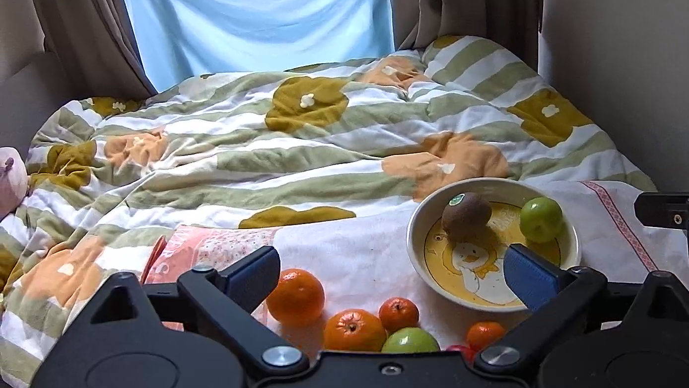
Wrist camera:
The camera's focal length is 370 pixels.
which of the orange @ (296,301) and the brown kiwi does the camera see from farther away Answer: brown kiwi
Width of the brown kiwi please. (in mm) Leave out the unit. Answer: 61
